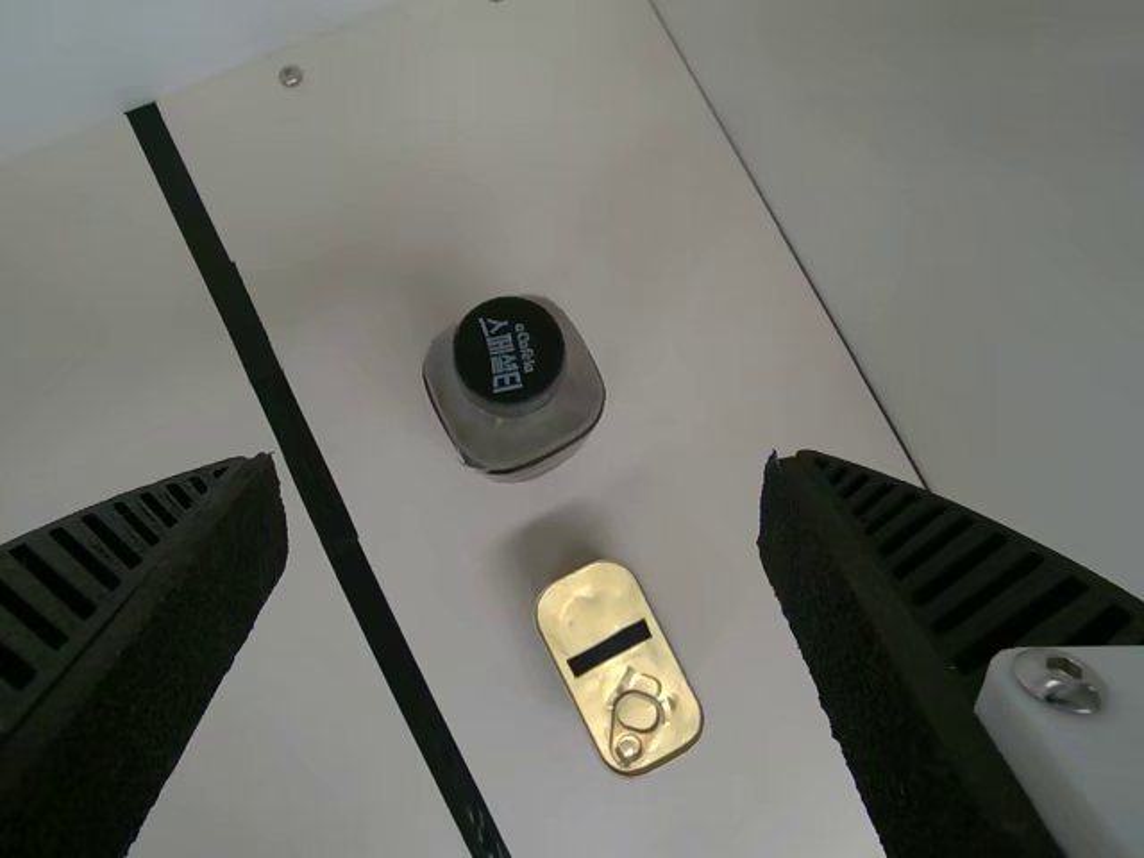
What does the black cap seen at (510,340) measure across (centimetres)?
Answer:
about 3.7 cm
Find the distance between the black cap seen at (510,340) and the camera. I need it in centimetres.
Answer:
about 23.9 cm
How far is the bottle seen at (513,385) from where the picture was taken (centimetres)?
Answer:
about 23.7 cm
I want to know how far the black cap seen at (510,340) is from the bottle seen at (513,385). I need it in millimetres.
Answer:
about 16 mm
